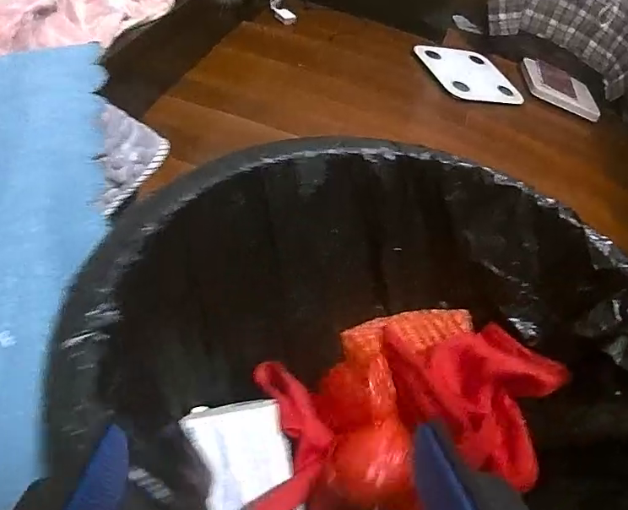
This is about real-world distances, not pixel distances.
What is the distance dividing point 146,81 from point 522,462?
3.312 feet

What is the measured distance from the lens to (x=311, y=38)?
4.857 feet

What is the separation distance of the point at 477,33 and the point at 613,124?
0.602m

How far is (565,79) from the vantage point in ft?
5.372

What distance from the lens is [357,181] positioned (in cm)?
31.5

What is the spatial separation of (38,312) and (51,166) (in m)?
0.102

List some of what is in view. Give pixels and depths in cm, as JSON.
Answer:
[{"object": "red plastic bag", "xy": [373, 440], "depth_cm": 27.6}, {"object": "black-lined trash bin", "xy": [132, 220], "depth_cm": 22.8}, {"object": "red cloth", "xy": [487, 389], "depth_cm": 31.4}]

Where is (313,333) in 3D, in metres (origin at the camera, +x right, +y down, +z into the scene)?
(0.000, 0.051, 0.331)

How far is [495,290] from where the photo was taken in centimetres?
34.5

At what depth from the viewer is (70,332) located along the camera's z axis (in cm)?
17.8

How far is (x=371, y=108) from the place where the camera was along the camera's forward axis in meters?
1.293

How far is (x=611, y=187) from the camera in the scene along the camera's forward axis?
133.4cm

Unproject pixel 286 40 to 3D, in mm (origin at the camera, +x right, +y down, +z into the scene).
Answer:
(-71, -633, 1440)

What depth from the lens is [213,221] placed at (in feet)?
0.859

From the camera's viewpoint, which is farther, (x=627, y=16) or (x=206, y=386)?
(x=627, y=16)

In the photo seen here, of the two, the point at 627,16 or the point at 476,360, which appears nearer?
the point at 476,360

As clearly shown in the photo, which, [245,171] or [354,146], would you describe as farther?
[354,146]

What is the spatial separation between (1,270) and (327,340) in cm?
20.7
